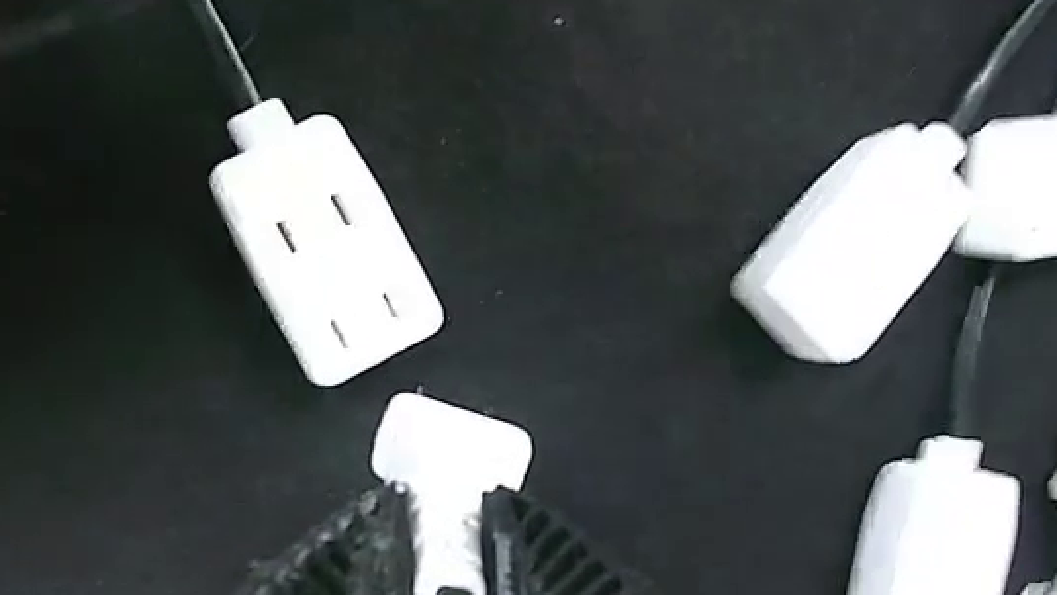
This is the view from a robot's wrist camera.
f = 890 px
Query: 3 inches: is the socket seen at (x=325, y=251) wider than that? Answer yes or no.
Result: No.
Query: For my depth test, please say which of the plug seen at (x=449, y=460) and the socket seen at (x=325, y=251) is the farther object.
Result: The socket, by depth.
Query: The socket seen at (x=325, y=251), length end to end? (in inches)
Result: 2.1 inches.
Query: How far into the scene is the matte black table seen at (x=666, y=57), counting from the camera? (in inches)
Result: It's 7.9 inches away.
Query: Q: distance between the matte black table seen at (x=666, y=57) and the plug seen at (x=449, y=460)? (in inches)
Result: About 4.5 inches, straight-line.
